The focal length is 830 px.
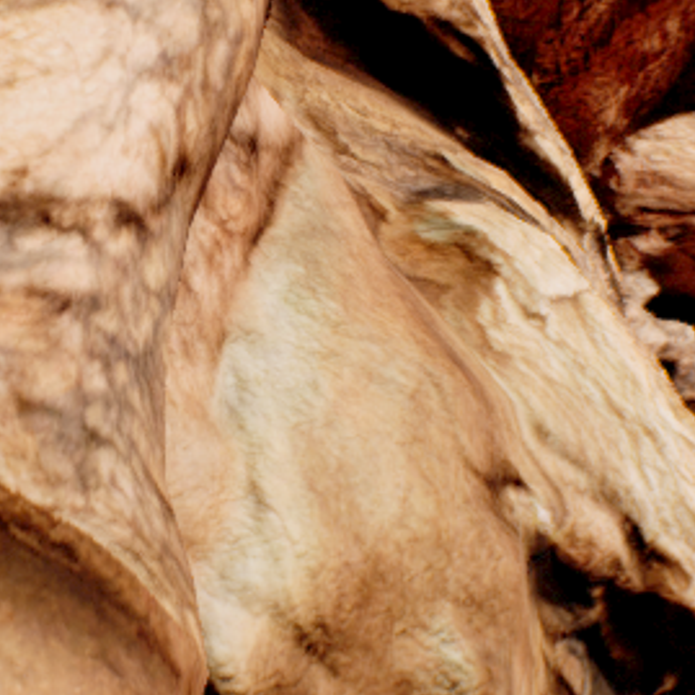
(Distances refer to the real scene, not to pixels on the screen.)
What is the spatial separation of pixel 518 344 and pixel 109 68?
193 inches

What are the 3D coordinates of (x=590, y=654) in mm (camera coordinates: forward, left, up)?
(8766, -2170, -2872)

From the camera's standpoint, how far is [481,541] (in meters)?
6.21

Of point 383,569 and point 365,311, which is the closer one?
point 383,569

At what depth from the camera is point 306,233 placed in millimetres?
6524

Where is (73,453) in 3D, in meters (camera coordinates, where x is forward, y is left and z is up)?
(3.93, 1.35, -0.52)

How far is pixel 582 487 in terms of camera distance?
763 centimetres

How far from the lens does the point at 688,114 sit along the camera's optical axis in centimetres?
1547

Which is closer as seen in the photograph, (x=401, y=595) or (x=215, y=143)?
(x=215, y=143)

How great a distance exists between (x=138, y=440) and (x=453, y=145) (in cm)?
755

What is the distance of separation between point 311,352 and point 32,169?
8.18 feet

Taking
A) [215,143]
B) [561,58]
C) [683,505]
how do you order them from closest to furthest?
[215,143]
[683,505]
[561,58]

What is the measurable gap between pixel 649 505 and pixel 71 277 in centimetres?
585

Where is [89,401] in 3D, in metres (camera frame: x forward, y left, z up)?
(4.01, 1.30, -0.27)

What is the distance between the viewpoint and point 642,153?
15276mm

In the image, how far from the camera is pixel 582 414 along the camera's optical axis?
7959 millimetres

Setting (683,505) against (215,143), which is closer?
(215,143)

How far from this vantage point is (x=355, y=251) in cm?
682

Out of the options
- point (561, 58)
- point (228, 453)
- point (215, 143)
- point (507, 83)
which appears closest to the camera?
point (215, 143)

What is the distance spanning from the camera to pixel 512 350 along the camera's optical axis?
7993 mm

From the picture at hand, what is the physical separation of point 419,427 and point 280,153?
2.43 meters

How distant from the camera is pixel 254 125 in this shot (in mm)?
6287

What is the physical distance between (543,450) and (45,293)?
15.8 ft
